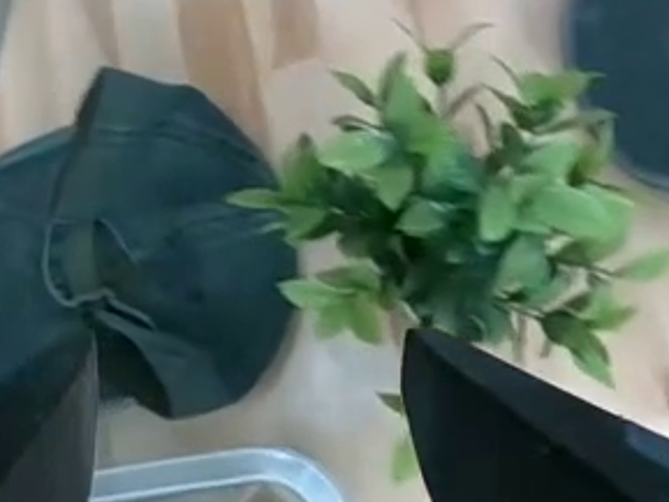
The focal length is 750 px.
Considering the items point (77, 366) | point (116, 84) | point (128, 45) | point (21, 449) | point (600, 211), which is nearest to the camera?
point (21, 449)

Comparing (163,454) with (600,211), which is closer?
(600,211)

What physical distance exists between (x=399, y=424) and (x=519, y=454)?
35.4 cm

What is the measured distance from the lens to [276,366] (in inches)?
17.28

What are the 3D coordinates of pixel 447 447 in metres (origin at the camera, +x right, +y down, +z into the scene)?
(0.013, 0.024, 0.095)

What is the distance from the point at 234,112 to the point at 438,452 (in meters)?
0.39

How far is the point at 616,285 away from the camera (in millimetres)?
424

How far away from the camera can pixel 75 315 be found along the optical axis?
44.0cm

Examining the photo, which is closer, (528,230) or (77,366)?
(77,366)

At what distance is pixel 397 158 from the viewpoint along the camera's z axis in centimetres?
29.7

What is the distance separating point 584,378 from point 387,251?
159 millimetres

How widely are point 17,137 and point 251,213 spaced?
0.18 meters

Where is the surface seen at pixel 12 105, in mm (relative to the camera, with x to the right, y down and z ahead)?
(-222, -101, 489)

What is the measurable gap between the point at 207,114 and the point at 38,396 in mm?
374

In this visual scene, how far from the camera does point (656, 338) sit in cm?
41.7

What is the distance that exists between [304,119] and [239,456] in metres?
0.24

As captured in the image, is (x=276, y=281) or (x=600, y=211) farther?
(x=276, y=281)

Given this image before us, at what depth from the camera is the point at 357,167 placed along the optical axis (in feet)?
0.98

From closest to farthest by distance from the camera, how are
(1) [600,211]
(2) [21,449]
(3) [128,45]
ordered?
(2) [21,449] → (1) [600,211] → (3) [128,45]

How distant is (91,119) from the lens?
39.7cm

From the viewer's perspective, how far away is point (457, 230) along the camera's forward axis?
30.0cm

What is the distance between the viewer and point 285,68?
467mm

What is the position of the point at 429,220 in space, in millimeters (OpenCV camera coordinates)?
(35, -12, 301)
